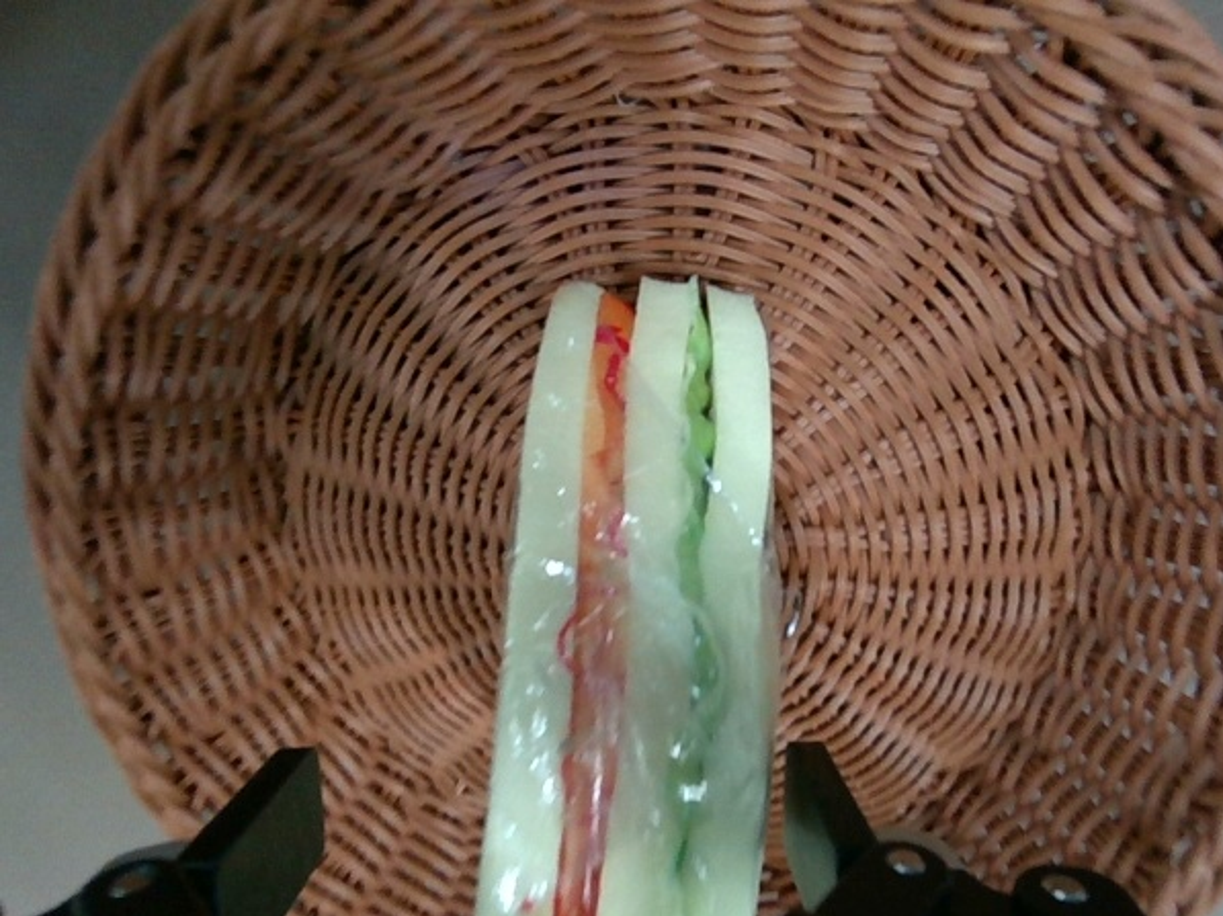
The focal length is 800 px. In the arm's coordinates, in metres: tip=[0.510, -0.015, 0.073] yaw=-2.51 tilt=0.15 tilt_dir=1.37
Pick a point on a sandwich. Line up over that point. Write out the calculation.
Sandwich: pixel (646, 654)
Going straight down, the gripper lands at: (602, 757)
Gap right in the picture ≈ 0.010 m
Gap up in the picture ≈ 0.024 m
Picture right, in the arm's axes = (cos(yaw), sin(yaw)) = (cos(-2.51), sin(-2.51)) = (-0.807, -0.590)
Picture up, in the arm's axes = (-sin(yaw), cos(yaw)) = (0.590, -0.807)
Move = gap right × picture right + gap up × picture up = 0.010 × (-0.807, -0.590) + 0.024 × (0.590, -0.807) = (0.006, -0.025) m
Goal = tip + move = (0.510, -0.015) + (0.006, -0.025) = (0.516, -0.040) m
Distance to move = √(0.006² + (-0.025)²) = 0.026 m
Already lined up (within 0.02 m)? 0.026 ≥ 0.02, so no
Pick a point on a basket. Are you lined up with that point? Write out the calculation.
Basket: pixel (308, 408)
Going straight down, the gripper lands at: (602, 757)
Gap right in the picture ≈ -0.087 m
Gap up in the picture ≈ 0.062 m
Picture right, in the arm's axes = (cos(yaw), sin(yaw)) = (cos(-2.51), sin(-2.51)) = (-0.807, -0.590)
Picture up, in the arm's axes = (-sin(yaw), cos(yaw)) = (0.590, -0.807)
Move = gap right × picture right + gap up × picture up = -0.087 × (-0.807, -0.590) + 0.062 × (0.590, -0.807) = (0.107, 0.001) m
Goal = tip + move = (0.510, -0.015) + (0.107, 0.001) = (0.617, -0.014) m
Distance to move = √(0.107² + 0.001²) = 0.107 m
Lined up (within 0.02 m)? 0.107 ≥ 0.02, so no
